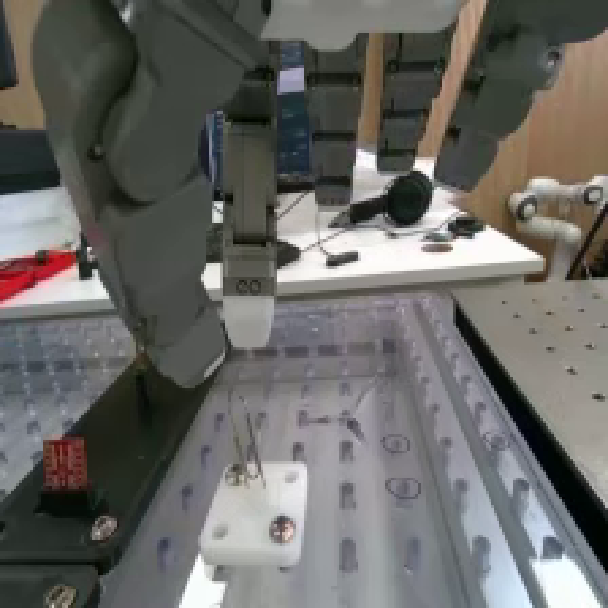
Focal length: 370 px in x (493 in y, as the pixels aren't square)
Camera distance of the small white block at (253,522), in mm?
approximately 149 millimetres
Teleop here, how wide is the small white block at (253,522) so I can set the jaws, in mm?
approximately 40 millimetres
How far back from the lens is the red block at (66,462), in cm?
approximately 16.5 centimetres
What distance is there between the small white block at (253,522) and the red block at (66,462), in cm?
approximately 8.9 centimetres
